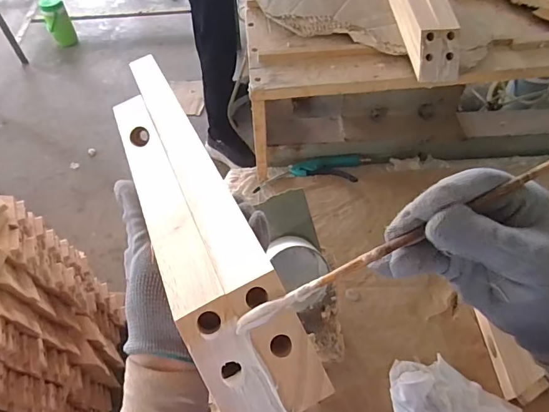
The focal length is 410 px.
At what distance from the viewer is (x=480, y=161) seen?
2.873 ft

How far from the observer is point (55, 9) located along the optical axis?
7.972 ft

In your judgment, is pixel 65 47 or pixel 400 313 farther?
pixel 65 47

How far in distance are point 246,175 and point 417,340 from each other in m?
0.451

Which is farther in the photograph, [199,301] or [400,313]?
[400,313]

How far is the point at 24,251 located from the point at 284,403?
2.487 ft

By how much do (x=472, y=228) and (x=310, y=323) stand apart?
1.137 ft

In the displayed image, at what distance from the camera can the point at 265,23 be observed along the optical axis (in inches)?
29.00

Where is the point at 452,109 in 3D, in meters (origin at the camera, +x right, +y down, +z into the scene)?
(0.371, -0.201, 0.860)

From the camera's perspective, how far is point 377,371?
0.624 m

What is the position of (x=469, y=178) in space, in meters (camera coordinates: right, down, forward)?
(0.104, -0.015, 0.221)

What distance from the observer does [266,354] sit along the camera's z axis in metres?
0.215

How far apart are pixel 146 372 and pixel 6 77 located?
2661 millimetres

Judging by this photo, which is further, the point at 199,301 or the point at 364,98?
the point at 364,98

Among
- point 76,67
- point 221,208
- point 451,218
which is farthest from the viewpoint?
point 76,67

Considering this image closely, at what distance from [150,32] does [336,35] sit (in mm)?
2210

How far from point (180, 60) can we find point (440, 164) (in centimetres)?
190.8

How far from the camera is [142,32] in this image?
2571 mm

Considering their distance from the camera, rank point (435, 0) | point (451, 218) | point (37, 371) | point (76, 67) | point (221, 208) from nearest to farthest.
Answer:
point (451, 218), point (221, 208), point (435, 0), point (37, 371), point (76, 67)

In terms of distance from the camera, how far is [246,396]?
211 mm

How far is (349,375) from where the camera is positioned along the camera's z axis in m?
0.622

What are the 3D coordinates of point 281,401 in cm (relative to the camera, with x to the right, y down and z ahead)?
(0.4, 10.1, 21.4)

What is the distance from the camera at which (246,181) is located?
0.851 m
